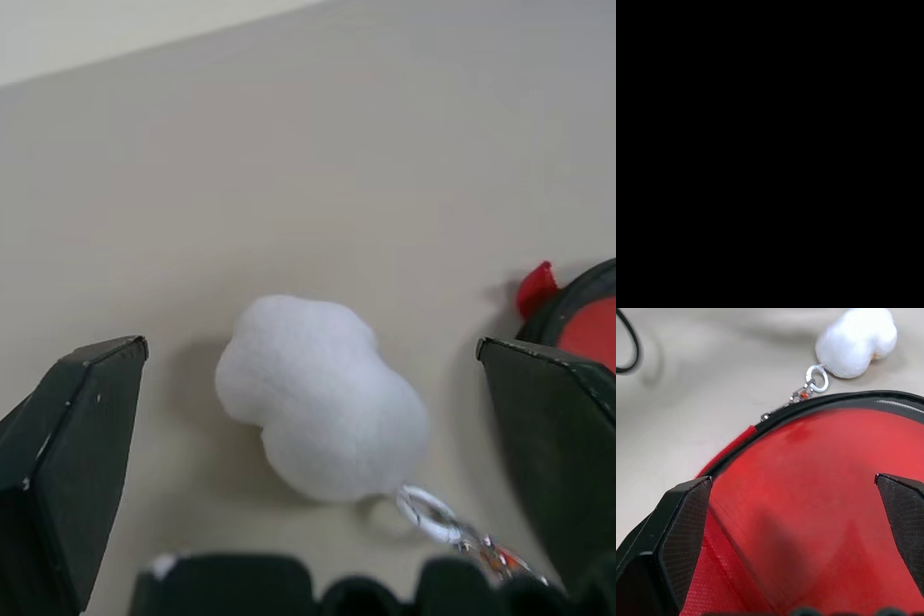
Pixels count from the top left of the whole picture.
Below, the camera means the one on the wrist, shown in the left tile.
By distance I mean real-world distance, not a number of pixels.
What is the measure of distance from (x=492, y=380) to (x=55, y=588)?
0.276 ft

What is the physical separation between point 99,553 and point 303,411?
0.182ft

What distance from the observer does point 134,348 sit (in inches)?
3.75

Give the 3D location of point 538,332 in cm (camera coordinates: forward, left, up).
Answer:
(15.1, -6.7, -0.7)

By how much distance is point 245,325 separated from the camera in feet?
0.43

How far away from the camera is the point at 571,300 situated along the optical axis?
0.16 metres

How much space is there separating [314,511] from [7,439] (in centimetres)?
8.4

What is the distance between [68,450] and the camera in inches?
2.50

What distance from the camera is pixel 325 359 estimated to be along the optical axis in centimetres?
12.1

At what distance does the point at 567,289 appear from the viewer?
0.544ft

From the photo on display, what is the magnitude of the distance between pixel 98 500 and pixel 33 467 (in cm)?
1.7

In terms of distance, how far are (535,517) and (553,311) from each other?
0.298 ft

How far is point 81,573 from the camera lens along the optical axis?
66 mm

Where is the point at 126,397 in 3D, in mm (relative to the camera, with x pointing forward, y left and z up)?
(88, 32, -16)

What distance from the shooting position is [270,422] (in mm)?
122

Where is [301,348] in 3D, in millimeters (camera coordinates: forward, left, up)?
(122, 2, -10)

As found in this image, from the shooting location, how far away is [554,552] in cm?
7.8
